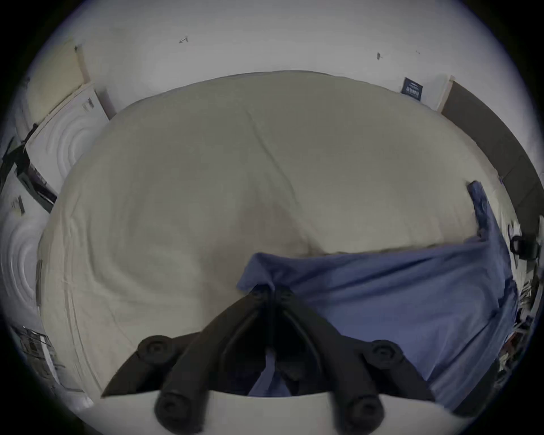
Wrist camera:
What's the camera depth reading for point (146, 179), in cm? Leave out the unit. 18.2
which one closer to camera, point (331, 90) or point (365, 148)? point (365, 148)
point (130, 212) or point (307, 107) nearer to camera point (130, 212)
